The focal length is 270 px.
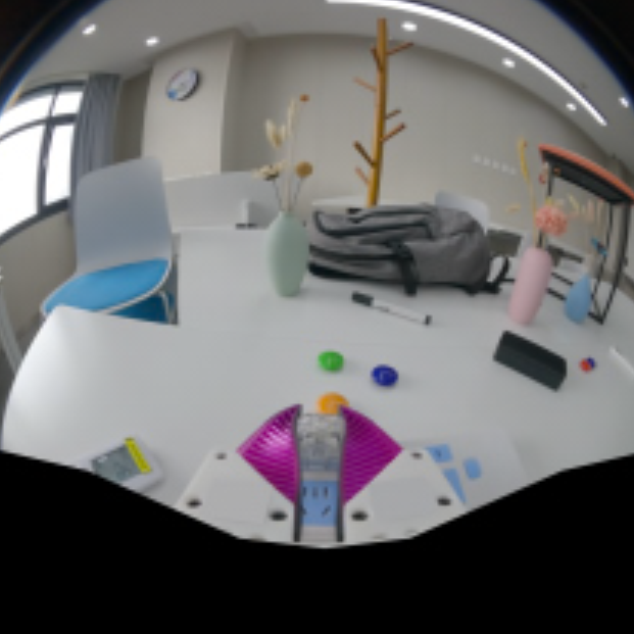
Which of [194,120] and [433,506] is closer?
[433,506]

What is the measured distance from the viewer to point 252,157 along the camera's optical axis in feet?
7.400

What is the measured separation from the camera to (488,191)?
2144 mm

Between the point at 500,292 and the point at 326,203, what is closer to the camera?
the point at 500,292

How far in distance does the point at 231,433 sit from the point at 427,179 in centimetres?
272.1

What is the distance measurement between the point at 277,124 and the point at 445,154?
5.511 feet

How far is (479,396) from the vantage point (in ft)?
0.893

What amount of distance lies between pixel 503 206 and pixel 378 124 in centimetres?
226.1

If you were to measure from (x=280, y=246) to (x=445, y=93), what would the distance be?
278.6 cm

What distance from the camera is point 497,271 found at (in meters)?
0.741

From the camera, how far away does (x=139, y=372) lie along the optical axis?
27.4 cm

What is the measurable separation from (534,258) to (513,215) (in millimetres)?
2733

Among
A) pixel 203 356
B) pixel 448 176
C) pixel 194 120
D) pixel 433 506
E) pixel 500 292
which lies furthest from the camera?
pixel 448 176

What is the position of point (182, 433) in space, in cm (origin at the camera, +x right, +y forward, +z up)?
(-12.9, 21.4, -11.2)

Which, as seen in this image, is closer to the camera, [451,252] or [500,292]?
[451,252]

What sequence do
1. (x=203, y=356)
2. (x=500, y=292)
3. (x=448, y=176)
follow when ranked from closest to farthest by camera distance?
(x=203, y=356) < (x=500, y=292) < (x=448, y=176)

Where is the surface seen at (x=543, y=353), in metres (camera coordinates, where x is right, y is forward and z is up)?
(0.334, 0.284, -0.060)

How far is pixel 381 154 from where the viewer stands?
916mm

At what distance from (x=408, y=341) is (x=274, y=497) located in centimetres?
34.2

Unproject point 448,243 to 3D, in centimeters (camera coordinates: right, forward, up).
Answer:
(27.3, 49.4, 15.1)

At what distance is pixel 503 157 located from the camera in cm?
190.3

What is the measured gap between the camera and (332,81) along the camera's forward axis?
1786 millimetres

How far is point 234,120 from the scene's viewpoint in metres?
1.967
